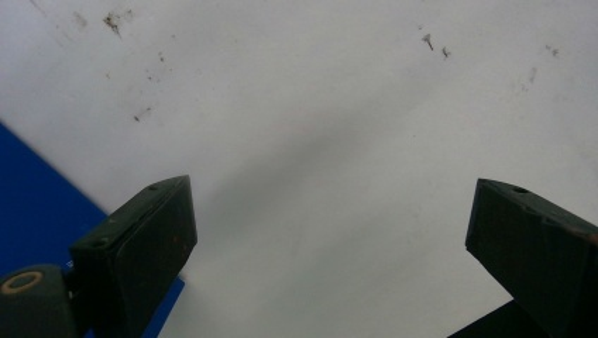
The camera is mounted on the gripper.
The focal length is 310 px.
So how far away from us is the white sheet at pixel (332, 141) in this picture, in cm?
18.5
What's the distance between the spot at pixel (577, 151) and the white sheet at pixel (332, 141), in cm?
16.6
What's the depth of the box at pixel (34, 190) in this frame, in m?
0.170
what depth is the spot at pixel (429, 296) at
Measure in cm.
22.7
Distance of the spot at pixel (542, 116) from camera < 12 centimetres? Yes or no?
no
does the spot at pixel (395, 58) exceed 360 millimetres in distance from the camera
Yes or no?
no
